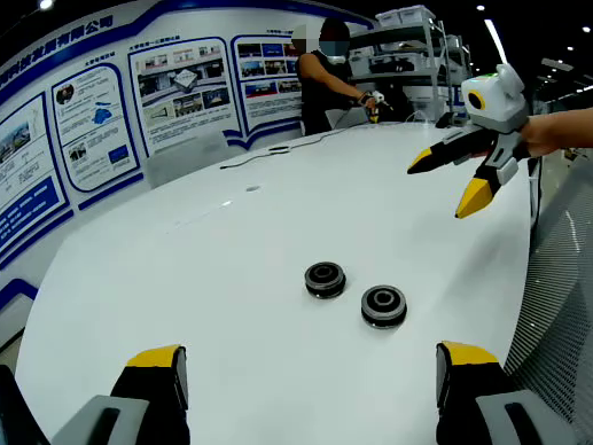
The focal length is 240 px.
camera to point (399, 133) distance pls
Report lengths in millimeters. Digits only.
1135
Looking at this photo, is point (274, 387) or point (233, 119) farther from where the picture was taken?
point (233, 119)
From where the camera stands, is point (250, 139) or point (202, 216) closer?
point (202, 216)
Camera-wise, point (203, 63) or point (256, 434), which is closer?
point (256, 434)
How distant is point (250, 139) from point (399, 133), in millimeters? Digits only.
1659
